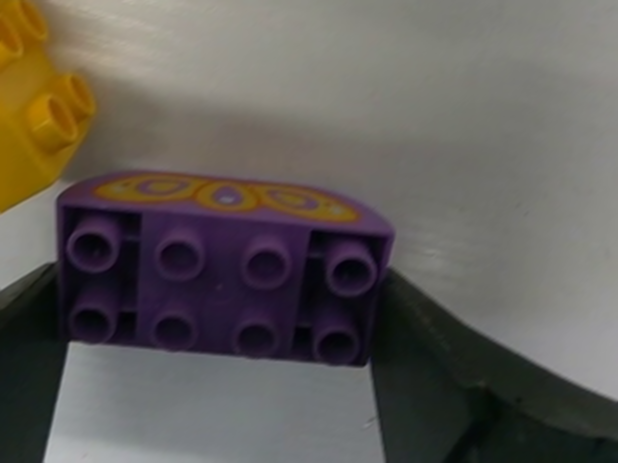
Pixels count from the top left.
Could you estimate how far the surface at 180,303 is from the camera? 12.8 centimetres
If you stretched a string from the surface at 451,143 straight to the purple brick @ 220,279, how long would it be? 5.5 centimetres
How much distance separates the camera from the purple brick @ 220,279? 12.8 centimetres
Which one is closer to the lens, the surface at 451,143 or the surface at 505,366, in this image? The surface at 505,366
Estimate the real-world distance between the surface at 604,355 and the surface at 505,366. 8.8 centimetres
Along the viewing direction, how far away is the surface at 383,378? 13.0 centimetres
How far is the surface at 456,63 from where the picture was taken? 13.5 centimetres
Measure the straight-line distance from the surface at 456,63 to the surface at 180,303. 7.1 centimetres
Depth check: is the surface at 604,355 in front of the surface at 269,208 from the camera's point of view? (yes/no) No
